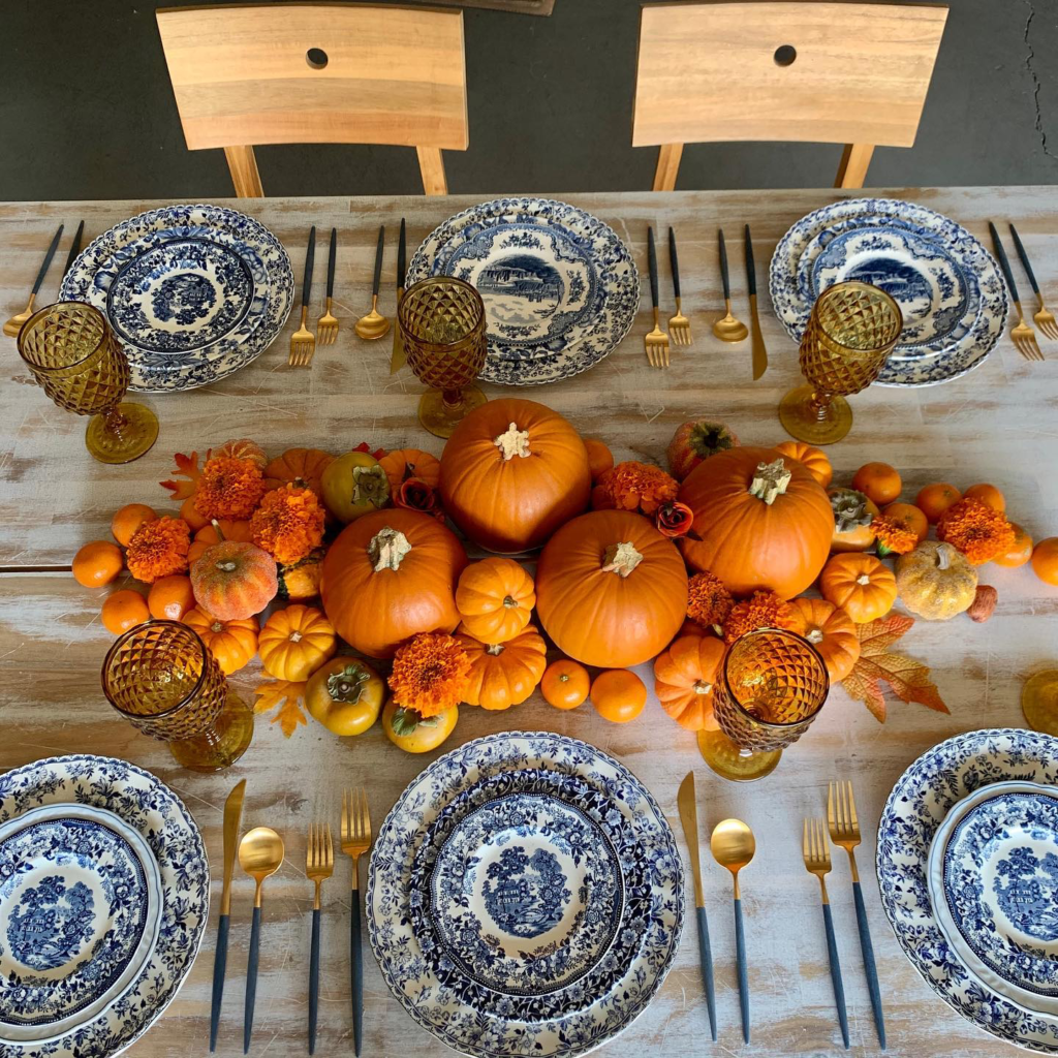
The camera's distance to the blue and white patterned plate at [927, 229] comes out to 1362 mm.
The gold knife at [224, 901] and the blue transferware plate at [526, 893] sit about 248 mm from each other.
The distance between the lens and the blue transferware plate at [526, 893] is 1030 mm.
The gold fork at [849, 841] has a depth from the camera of 1048 mm.
